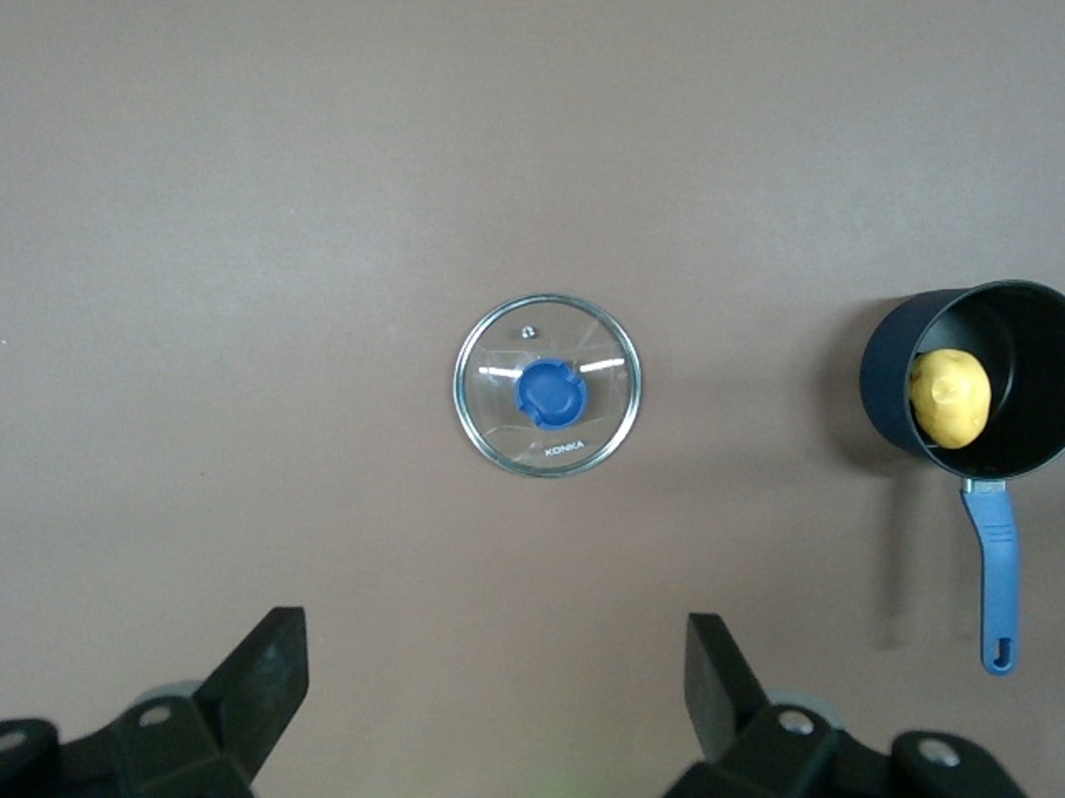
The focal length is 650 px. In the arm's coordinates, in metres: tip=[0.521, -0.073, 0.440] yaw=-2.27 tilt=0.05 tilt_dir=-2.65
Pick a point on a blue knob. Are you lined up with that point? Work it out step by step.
Blue knob: pixel (549, 391)
Where the gripper would land: (506, 422)
Offset right in the image ≈ 0.038 m
Offset up in the image ≈ 0.033 m
Image right, in the arm's axes = (cos(yaw), sin(yaw)) = (cos(-2.27), sin(-2.27)) = (-0.644, -0.765)
Image up, in the arm's axes = (-sin(yaw), cos(yaw)) = (0.765, -0.644)
Move = offset right × image right + offset up × image up = 0.038 × (-0.644, -0.765) + 0.033 × (0.765, -0.644) = (0.001, -0.050) m
Goal = tip + move = (0.521, -0.073) + (0.001, -0.050) = (0.522, -0.123) m
Distance to move = √(0.001² + (-0.050)²) = 0.050 m
Lined up (within 0.02 m)? 0.050 ≥ 0.02, so no
